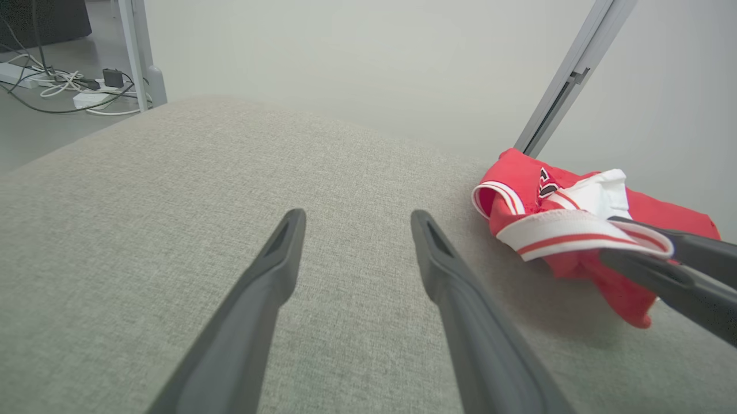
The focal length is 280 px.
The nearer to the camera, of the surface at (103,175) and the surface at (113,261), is the surface at (113,261).
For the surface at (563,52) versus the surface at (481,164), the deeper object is the surface at (563,52).
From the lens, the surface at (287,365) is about 14.3 cm away.
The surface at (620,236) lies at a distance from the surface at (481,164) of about 26.2 cm.
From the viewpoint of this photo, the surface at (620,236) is 13.0 cm away.
